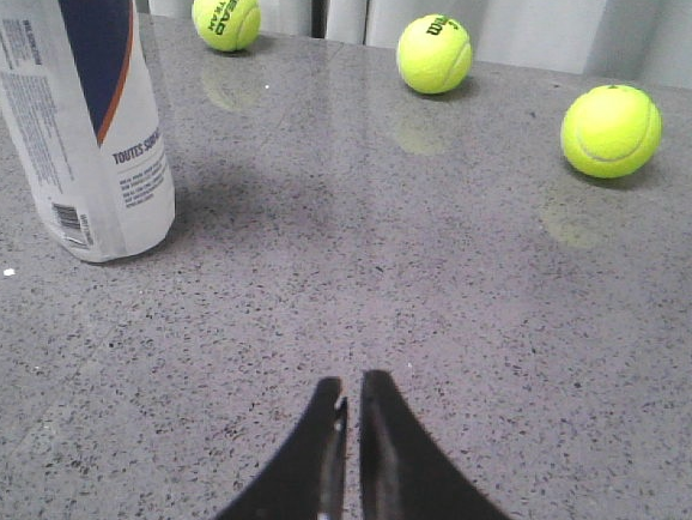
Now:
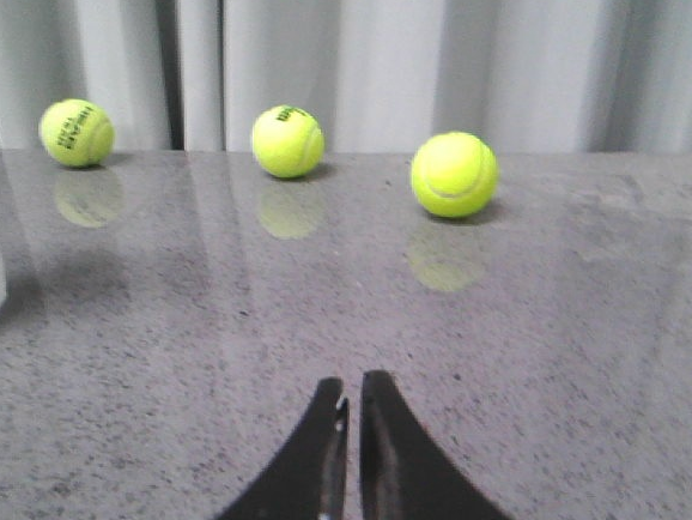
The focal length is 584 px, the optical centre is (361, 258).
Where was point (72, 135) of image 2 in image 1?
[222, 21]
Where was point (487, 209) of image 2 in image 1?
[638, 171]
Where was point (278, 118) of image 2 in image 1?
[429, 30]
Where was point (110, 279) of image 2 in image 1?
[261, 205]
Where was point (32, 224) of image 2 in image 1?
[188, 123]
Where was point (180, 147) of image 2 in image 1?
[320, 32]
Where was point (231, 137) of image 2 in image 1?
[374, 27]
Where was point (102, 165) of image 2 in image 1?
[247, 51]
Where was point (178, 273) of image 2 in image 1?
[321, 208]
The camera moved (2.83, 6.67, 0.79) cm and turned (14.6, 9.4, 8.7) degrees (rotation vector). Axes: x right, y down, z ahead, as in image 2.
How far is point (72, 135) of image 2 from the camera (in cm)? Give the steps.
Match in image 1: (222, 21)
Lens distortion: small
Corrected for the turn = (222, 21) rotated by (-14.6, -9.4, -8.7) degrees = (105, 203)
Disparity in y = 203 - 135 = 68 px
Pixels from centre = 203 - 258 = -55 px
Depth = (focal length × move down - pixels from centre × move ahead) / disparity = (584 × 6.67 - (-55) × 0.79) / 68 = (3895.28 - (-43.45)) / 68 = 3938.73 / 68 = 57.9 cm
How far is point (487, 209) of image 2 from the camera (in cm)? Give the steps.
Match in image 1: (638, 171)
Lens distortion: small
Corrected for the turn = (638, 171) rotated by (-14.6, -9.4, -8.7) degrees = (521, 290)
Disparity in y = 290 - 209 = 81 px
Pixels from centre = 290 - 258 = 32 px
Depth = (focal length × move down - pixels from centre × move ahead) / disparity = (584 × 6.67 - 32 × 0.79) / 81 = (3895.28 - 25.28) / 81 = 3870 / 81 = 47.8 cm
